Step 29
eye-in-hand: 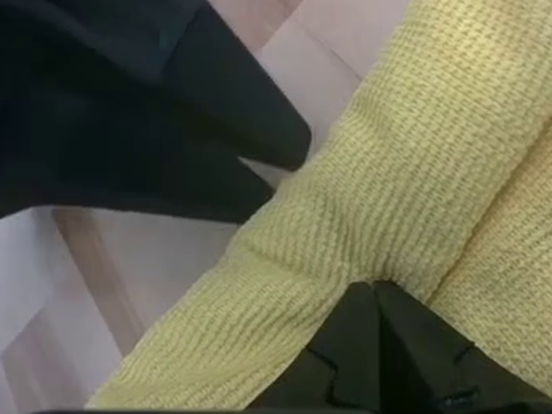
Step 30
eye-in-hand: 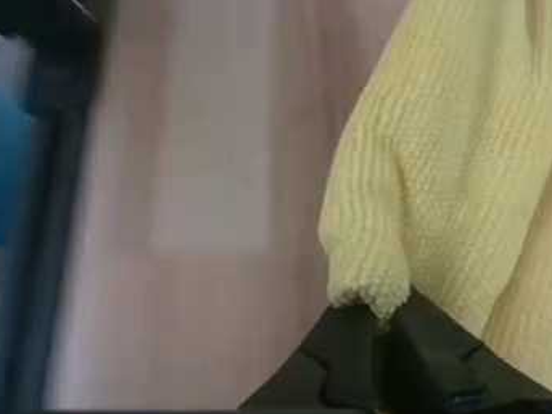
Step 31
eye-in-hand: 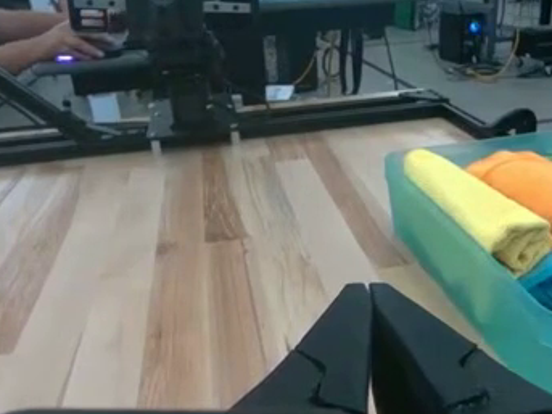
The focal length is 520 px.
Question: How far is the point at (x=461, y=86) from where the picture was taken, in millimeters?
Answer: ~3420 millimeters

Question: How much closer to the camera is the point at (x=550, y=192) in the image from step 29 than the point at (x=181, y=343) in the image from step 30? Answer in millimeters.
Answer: 33 millimeters

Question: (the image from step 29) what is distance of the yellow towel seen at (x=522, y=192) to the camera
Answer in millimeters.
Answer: ~105 millimeters

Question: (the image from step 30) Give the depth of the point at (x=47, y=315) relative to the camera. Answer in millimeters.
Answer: ~141 millimeters

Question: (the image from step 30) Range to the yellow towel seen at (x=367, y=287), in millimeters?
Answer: ~95 millimeters

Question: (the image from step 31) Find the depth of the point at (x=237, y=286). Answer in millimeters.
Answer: ~406 millimeters

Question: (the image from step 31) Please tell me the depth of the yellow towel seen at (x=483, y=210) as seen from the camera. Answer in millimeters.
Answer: ~349 millimeters

